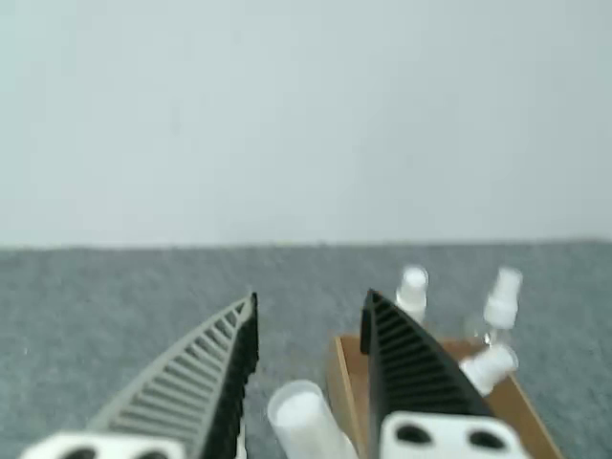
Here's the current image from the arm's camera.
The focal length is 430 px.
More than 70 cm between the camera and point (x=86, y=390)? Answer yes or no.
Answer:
no
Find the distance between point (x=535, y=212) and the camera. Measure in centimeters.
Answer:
70.9 cm
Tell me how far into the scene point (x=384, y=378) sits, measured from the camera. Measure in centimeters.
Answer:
9.0 cm
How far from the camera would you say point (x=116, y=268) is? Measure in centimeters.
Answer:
48.8 cm
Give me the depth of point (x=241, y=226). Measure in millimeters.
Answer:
586 mm
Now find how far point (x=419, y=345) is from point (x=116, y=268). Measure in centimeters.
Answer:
45.8 cm
